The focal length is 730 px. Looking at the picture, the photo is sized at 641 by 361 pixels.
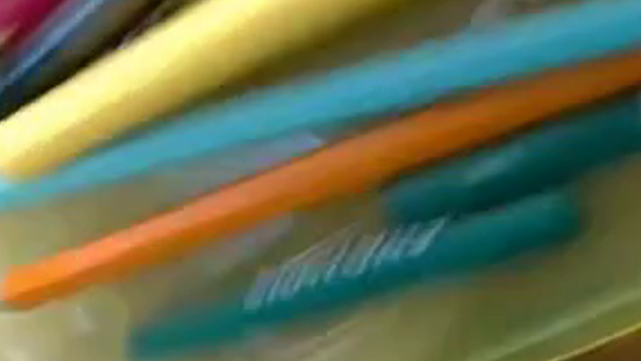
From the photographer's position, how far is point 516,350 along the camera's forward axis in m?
0.099

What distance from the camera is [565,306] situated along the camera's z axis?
3.81 inches

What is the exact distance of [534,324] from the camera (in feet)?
0.323

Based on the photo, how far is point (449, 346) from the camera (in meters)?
0.104

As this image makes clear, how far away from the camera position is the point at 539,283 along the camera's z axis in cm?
9.9

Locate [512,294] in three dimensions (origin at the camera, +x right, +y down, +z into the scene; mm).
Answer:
(27, 16, 100)

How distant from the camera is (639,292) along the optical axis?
0.092 metres

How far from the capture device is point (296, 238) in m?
0.110

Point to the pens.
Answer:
[388,81]

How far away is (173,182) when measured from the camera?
0.115 m
